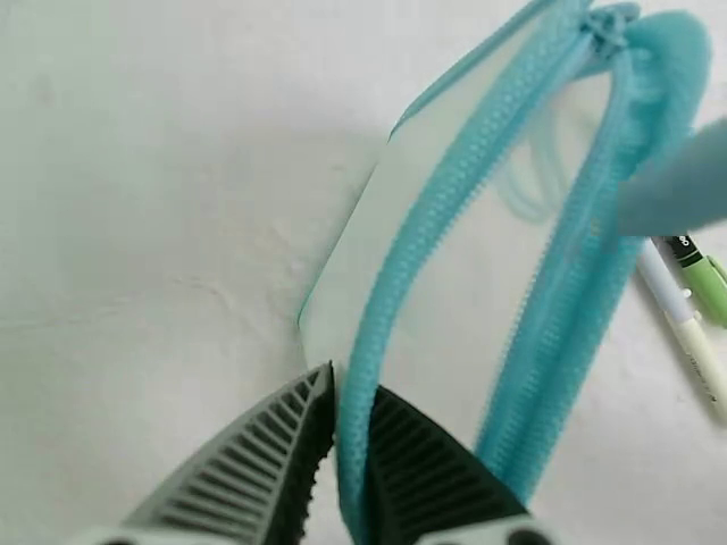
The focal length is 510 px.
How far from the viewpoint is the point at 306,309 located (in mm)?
296

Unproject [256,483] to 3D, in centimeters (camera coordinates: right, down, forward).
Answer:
(-1.9, 3.7, 9.0)

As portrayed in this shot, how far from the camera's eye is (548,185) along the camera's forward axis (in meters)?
0.27

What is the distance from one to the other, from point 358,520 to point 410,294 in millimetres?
202

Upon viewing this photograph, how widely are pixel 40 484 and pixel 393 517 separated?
29.9 cm

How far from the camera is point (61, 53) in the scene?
335 millimetres

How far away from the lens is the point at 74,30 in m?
0.34

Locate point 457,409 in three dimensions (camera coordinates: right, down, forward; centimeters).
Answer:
(5.3, 7.7, 29.2)

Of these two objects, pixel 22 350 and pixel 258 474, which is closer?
pixel 258 474

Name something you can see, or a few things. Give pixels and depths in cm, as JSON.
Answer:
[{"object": "pouch", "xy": [456, 285], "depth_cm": 29.8}]

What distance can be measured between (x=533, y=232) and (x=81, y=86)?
296 mm

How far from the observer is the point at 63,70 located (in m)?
0.33

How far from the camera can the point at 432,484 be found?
0.301 ft

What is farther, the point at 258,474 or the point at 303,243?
the point at 303,243

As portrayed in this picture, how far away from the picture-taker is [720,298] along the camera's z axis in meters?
0.28

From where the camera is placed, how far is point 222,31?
0.33m

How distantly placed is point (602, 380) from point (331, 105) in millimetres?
224
